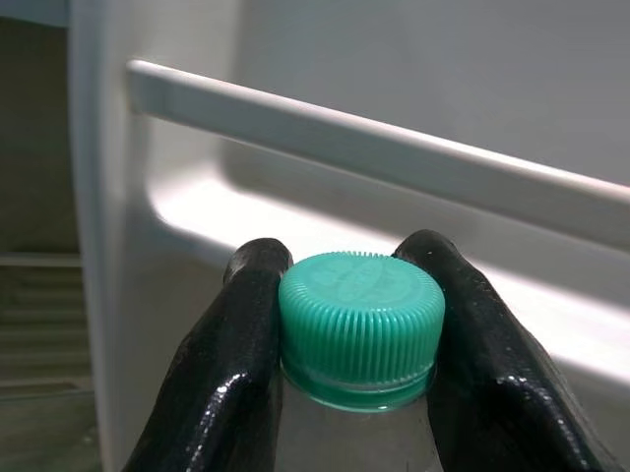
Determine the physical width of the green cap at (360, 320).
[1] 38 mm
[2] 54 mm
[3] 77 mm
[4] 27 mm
4
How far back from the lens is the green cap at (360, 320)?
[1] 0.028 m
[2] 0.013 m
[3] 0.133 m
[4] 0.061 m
4
